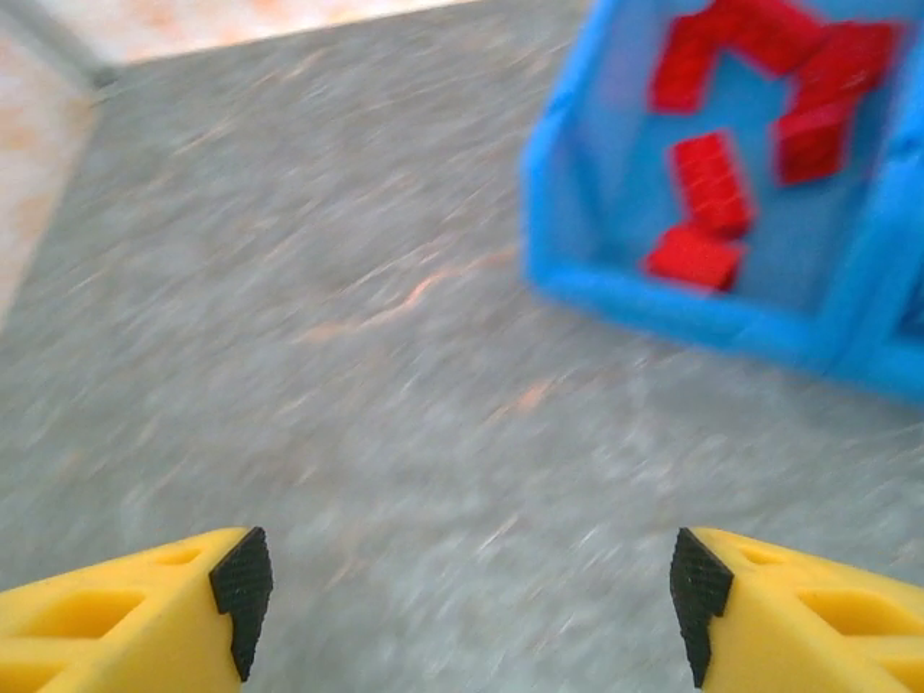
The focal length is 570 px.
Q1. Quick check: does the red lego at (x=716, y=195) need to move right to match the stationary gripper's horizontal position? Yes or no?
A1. no

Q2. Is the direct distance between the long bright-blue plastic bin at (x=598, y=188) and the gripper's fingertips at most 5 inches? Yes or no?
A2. no

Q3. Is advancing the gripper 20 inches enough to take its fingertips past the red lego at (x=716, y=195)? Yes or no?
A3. yes

